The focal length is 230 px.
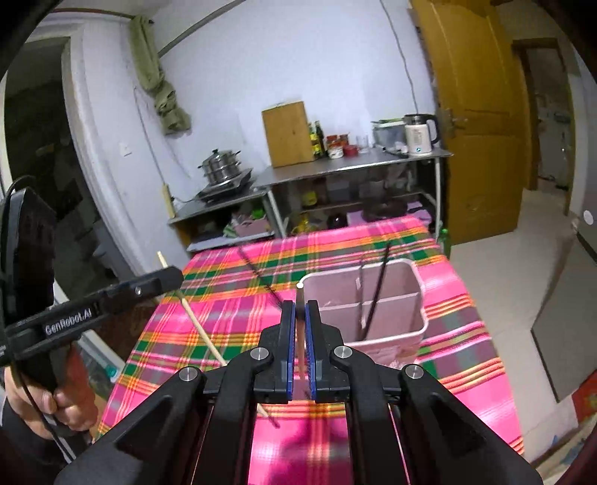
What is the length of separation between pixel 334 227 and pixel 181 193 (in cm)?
120.3

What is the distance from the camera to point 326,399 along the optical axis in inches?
2.63

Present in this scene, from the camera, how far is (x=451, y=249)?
55.72 inches

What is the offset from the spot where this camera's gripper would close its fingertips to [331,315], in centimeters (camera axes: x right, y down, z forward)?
(4.1, 4.2, 14.3)

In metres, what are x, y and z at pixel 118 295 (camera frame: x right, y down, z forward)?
(-0.104, 0.026, 0.102)

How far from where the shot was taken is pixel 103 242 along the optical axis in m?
1.513

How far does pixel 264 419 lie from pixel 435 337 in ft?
0.958

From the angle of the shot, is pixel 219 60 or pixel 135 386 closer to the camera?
pixel 135 386

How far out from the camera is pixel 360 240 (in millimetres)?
589

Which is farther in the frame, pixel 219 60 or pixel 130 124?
pixel 219 60

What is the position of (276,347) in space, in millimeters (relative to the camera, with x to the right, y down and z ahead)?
(-8, 37, 83)

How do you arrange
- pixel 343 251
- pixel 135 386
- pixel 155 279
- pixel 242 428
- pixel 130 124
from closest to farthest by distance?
pixel 242 428 → pixel 155 279 → pixel 135 386 → pixel 343 251 → pixel 130 124

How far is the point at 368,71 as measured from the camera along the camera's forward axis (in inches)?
45.89

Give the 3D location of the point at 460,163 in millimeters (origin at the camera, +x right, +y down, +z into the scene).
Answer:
(1030, -552, 1102)

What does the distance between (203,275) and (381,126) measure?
1273 mm

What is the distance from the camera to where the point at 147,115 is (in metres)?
1.153

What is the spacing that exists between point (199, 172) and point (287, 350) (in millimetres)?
1900

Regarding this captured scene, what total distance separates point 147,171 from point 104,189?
336mm

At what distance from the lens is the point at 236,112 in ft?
4.659

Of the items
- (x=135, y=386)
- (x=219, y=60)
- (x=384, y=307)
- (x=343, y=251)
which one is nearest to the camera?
(x=384, y=307)

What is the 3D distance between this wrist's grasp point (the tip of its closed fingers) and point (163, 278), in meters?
0.099

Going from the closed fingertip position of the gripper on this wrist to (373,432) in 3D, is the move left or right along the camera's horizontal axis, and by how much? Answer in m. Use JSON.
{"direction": "right", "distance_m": 0.019}

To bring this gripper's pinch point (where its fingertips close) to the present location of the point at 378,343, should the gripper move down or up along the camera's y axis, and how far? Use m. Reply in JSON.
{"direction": "down", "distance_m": 0.063}

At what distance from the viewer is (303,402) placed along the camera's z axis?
27.9 centimetres

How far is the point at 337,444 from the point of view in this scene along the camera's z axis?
21.4 cm

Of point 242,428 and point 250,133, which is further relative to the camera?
point 250,133

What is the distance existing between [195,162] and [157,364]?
1.671 m
